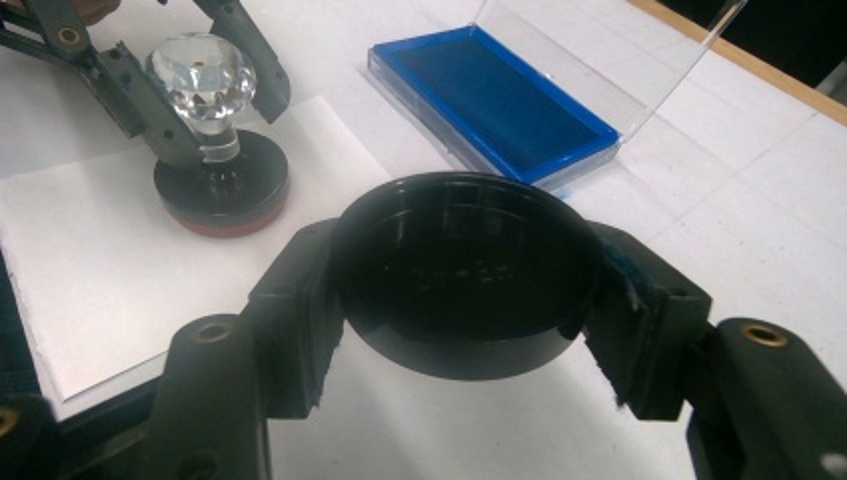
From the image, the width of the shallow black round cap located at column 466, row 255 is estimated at 5.5cm.
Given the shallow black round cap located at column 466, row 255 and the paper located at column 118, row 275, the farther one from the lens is the paper.
